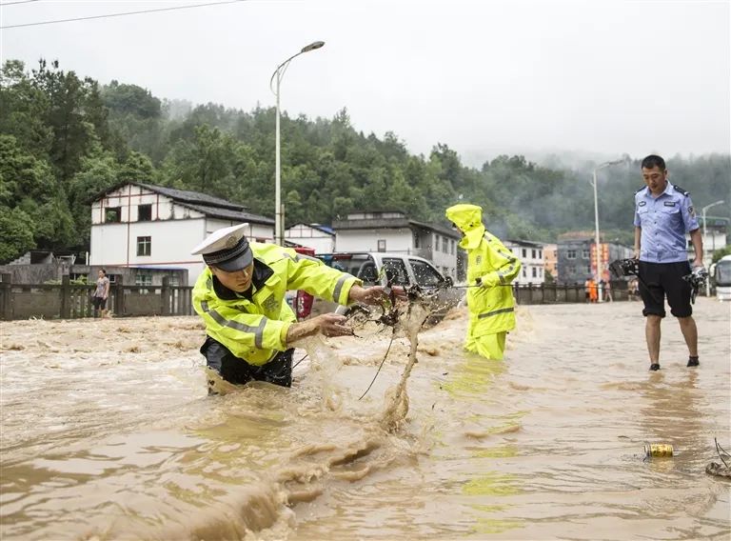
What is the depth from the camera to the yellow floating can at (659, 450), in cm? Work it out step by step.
Opposite edges: (644, 450), (673, 450)
True size parallel to the image plane ≈ 13.6 cm
Size in pixels = 673 − 644 = 29 px
Focal length ≈ 670 px
Depth = focal length × true size ÷ size in pixels = 670 × 13.6 ÷ 29 = 314.2 cm
